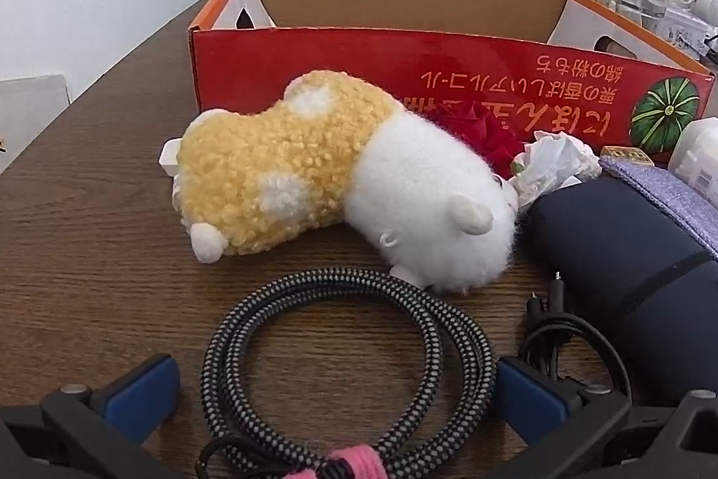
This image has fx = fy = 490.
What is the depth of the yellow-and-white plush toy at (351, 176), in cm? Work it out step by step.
Physical span: about 13.9 cm
Endpoints: (176, 155), (521, 198)
Apparent span = sqrt((521 - 176)^2 + (198 - 155)^2) = 348 px
Depth = focal length * physical span / apparent span = 490 * 13.9 / 348 = 19.6 cm
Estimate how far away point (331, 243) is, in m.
0.21
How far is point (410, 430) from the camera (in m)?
0.13
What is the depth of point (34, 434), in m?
0.08
